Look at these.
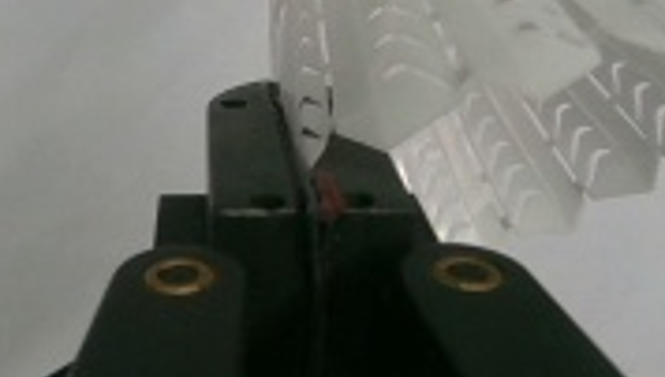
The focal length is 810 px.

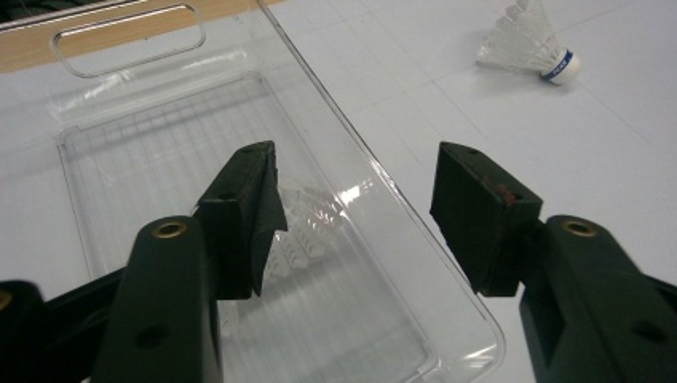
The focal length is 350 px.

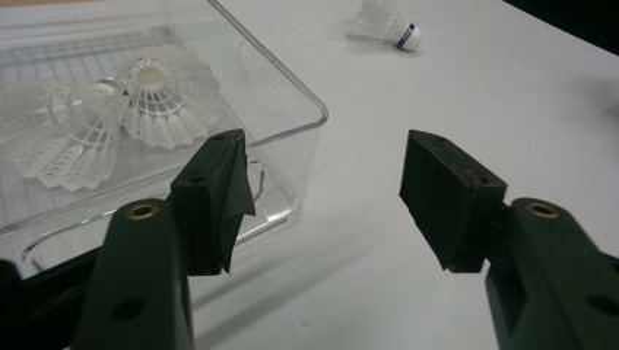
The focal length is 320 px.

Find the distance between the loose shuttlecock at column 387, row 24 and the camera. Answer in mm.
338 mm

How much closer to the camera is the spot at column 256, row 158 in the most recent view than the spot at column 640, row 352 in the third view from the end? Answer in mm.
82 mm

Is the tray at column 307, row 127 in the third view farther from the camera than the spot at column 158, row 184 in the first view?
no

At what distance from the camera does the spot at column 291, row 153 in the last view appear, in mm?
141 mm

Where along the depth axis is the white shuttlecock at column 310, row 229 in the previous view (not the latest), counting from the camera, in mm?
221 mm

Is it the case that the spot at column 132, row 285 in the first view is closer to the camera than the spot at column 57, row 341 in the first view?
yes

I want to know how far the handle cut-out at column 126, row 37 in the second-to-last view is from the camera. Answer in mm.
298 mm

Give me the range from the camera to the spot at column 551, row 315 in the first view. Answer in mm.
77 mm

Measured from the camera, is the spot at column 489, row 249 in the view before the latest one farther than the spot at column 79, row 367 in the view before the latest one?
yes

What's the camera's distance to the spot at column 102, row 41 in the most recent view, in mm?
285 mm

